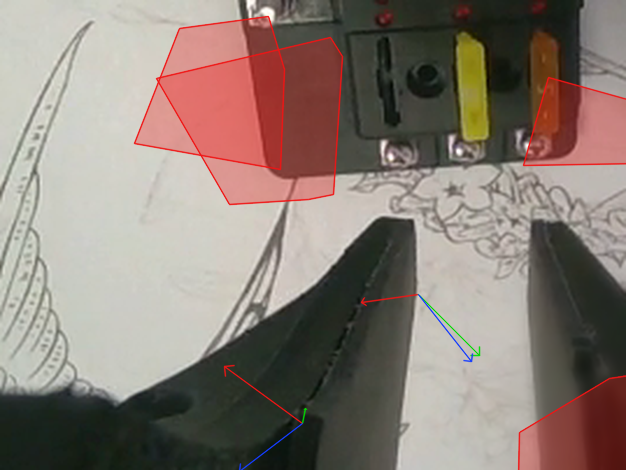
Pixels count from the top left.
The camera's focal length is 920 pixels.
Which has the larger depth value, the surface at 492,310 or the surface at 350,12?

Farther: the surface at 492,310

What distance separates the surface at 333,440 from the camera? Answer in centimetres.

Depth: 7 cm.

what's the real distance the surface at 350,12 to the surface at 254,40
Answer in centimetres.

That's roughly 3 cm.

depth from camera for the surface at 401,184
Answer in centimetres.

Estimated at 22 cm.

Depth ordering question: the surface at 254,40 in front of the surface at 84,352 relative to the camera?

yes

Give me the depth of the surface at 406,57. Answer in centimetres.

18 cm.

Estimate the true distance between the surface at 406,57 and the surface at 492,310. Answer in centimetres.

Approximately 8 cm.

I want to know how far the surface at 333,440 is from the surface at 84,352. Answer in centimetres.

Estimated: 18 cm.

